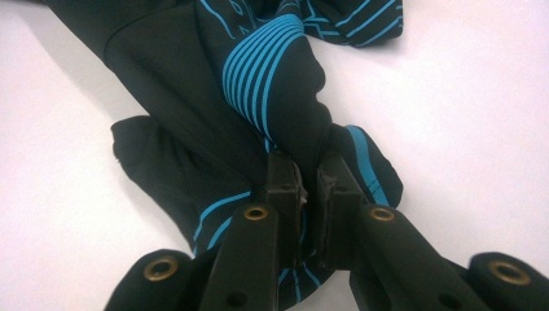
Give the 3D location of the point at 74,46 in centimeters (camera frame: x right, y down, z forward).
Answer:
(-14.5, -7.9, 20.3)

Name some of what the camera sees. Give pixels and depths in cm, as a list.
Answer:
- blue-striped cloth [272,71]: 9.6 cm

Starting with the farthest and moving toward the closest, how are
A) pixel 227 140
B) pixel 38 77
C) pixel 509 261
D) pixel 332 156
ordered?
pixel 38 77 → pixel 227 140 → pixel 332 156 → pixel 509 261

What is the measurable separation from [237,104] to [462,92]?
0.143 meters

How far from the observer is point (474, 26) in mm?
197

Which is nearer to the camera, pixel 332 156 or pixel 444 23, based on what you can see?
pixel 332 156

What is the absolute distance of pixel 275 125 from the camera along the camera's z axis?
0.312ft

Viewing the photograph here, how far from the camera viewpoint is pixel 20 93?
181 mm

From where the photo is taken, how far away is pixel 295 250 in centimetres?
7.6

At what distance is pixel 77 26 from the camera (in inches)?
6.55

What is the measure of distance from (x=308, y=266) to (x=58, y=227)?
0.124 metres

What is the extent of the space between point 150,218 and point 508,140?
0.622 ft

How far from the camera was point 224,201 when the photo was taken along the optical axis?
0.107 meters

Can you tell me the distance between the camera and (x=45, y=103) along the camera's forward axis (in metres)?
0.176

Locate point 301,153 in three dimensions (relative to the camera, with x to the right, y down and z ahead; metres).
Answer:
(0.009, -0.001, 0.094)

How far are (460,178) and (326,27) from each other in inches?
4.82

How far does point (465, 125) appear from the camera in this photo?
0.156 metres

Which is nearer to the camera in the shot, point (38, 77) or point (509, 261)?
point (509, 261)
